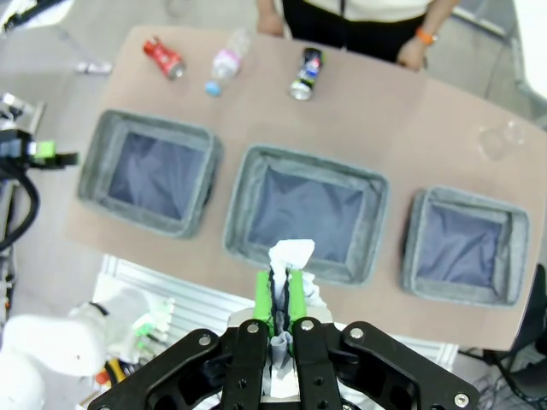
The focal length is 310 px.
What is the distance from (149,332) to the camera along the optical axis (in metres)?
0.761

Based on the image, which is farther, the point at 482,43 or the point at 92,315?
the point at 482,43

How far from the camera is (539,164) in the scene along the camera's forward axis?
607 millimetres

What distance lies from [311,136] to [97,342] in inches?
23.56

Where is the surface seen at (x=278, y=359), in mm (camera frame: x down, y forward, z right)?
(55, 107, 2)

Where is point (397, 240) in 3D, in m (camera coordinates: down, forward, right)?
(0.060, 0.625, 0.264)

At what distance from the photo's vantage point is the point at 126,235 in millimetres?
667

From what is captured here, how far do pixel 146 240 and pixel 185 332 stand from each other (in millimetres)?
295

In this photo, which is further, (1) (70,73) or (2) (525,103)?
(1) (70,73)

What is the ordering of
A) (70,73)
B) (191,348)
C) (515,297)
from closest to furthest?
(191,348)
(515,297)
(70,73)

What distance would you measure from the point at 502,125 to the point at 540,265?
37.29 inches

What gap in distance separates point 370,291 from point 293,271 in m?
0.534

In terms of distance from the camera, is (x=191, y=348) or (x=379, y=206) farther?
(x=379, y=206)

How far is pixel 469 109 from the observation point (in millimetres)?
630

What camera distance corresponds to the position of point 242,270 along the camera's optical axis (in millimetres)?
645

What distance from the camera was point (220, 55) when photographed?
0.627 meters

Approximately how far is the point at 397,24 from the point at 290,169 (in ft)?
1.483

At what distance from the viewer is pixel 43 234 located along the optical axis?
161.0 cm

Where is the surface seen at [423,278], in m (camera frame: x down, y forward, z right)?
(0.143, 0.608, 0.323)

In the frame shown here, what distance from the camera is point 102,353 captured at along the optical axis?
484 mm

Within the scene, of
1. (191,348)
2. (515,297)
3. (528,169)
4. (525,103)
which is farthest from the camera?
(525,103)

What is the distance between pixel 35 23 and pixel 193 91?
41.56 inches

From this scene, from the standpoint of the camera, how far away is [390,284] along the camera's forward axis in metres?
0.621
